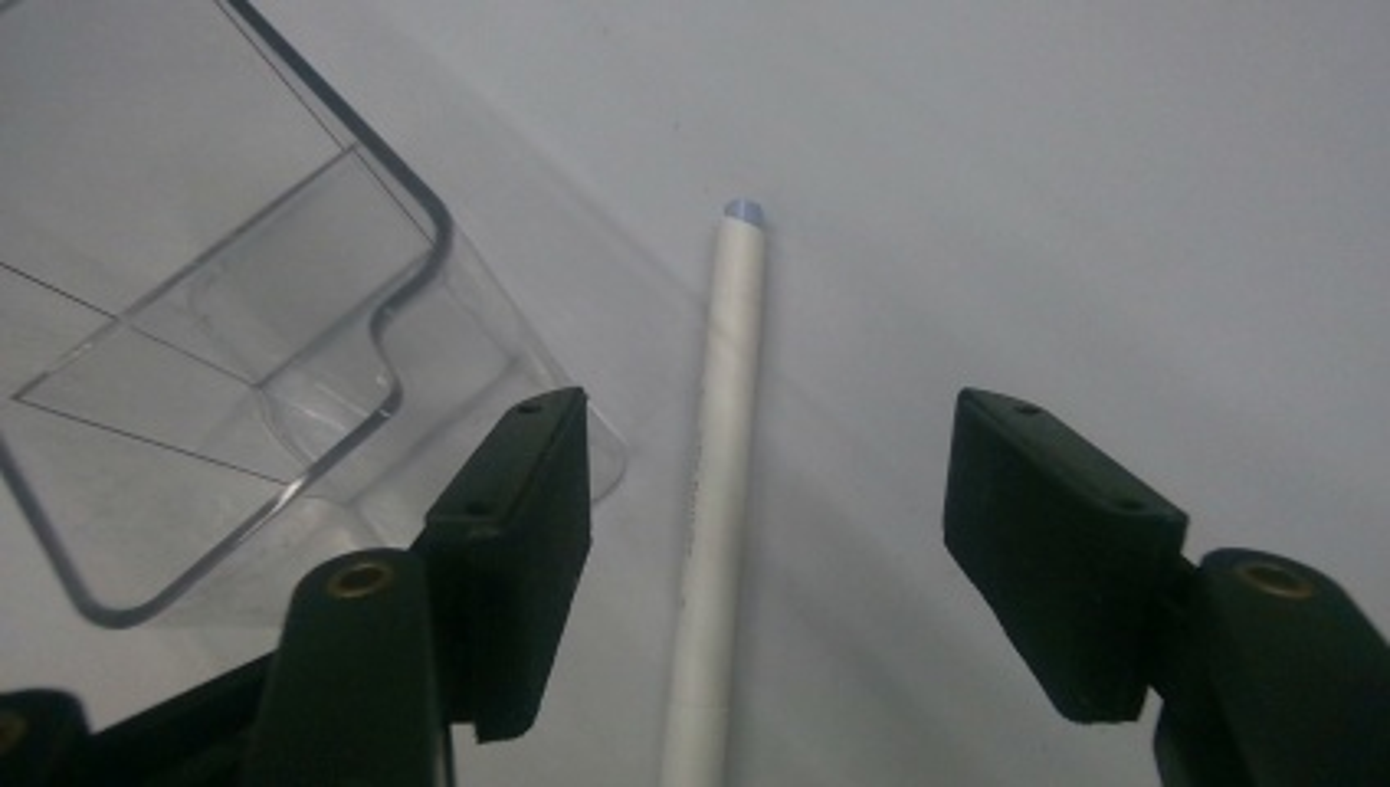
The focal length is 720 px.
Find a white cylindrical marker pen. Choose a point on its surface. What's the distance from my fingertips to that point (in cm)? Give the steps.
Where the fingertips would meet: pixel (750, 434), depth ≈ 11.2 cm
White cylindrical marker pen: pixel (703, 664), depth ≈ 14.6 cm
Ahead = object depth - fingertip depth = 14.6 - 11.2 = 3.4 cm
Right of the fingertips ≈ -0.7 cm
Down from the fingertips ≈ 4.9 cm
Straight-line distance = √(ahead² + right² + down²) = √(3.4² + (-0.7)² + 4.9²) = 6.0 cm
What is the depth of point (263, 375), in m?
0.190
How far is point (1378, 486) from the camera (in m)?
0.154
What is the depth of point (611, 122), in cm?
20.7
